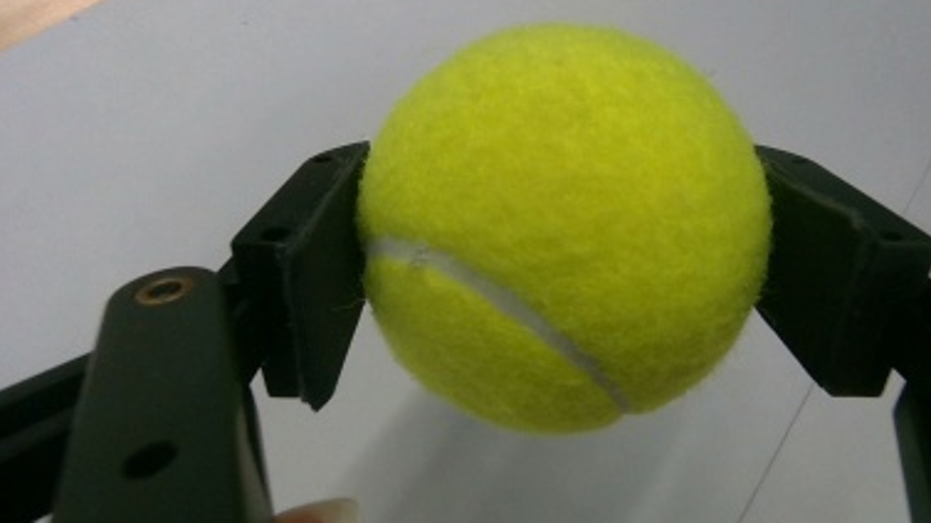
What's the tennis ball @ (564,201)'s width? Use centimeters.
Roughly 6.6 centimeters.
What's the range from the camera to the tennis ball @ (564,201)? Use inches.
Looks like 2.8 inches.
